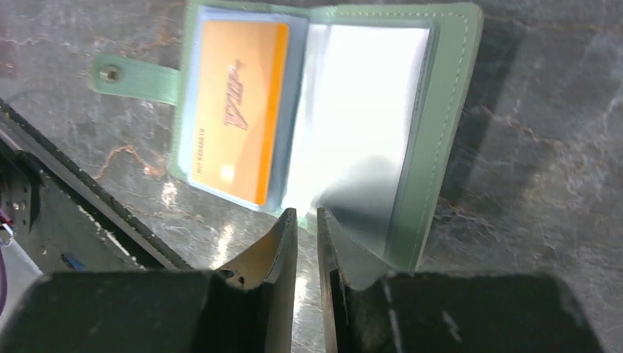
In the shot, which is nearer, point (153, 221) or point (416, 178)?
point (416, 178)

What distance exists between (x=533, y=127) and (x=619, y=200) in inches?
1.36

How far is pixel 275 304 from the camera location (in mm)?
61

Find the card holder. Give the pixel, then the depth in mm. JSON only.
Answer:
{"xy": [441, 132], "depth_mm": 122}

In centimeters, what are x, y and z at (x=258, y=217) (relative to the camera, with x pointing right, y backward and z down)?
(-3.0, -18.2, 2.3)

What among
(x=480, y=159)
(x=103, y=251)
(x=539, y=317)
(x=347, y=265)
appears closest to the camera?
(x=539, y=317)

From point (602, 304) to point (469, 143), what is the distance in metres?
0.071

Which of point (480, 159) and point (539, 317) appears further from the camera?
point (480, 159)

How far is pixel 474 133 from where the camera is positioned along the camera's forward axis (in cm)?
12.1

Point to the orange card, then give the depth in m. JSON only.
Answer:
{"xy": [235, 110], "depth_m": 0.160}

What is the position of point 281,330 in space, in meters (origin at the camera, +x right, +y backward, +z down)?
(-0.007, -0.075, 0.036)

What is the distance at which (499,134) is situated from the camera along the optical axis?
11.7 cm

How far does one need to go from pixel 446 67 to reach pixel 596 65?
45 millimetres

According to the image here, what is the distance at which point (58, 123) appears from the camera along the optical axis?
286 mm

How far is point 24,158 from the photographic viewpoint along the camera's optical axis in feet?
1.087

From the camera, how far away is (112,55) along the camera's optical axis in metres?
0.227

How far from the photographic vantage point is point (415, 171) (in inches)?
5.10

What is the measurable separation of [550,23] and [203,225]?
19.9cm

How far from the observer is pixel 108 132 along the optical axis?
247mm
